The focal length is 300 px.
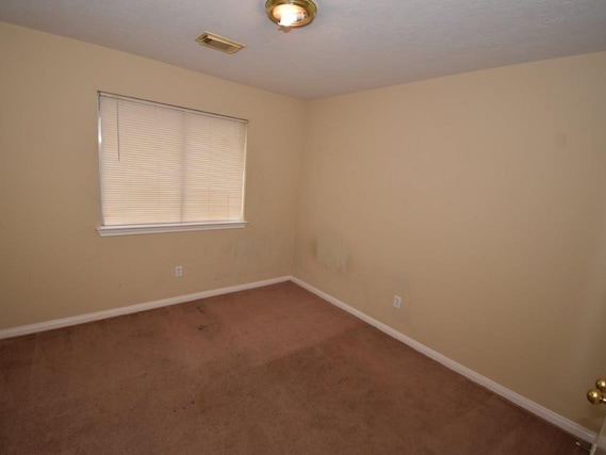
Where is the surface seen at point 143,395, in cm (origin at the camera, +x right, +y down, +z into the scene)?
(-109, 114, 196)

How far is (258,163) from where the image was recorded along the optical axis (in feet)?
11.8

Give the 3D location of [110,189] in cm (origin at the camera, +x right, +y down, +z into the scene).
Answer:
(-179, -36, 267)

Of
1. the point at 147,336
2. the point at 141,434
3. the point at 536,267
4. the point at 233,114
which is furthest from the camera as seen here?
the point at 233,114

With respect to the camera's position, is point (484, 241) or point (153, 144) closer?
point (484, 241)

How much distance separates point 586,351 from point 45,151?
416 centimetres

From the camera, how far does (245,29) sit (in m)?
1.91

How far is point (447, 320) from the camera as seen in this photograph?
263 centimetres

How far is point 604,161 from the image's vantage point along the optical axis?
1880 millimetres

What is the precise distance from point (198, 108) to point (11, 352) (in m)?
2.62

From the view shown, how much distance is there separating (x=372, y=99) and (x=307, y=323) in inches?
95.1

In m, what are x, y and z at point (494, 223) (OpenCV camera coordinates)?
(1.44, -0.03, 2.32)

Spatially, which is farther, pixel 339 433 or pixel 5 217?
pixel 5 217

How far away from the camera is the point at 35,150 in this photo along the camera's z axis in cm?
227

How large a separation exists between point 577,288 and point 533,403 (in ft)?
2.94

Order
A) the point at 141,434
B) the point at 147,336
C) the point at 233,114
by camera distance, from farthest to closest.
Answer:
the point at 233,114 → the point at 147,336 → the point at 141,434

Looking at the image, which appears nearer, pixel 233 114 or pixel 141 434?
pixel 141 434

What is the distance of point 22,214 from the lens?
7.51 ft

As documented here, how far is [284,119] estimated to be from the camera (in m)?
3.71

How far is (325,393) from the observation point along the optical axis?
2165mm

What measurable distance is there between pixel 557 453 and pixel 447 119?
7.84 feet

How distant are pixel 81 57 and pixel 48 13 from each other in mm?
493

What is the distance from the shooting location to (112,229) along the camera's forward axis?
8.80 ft
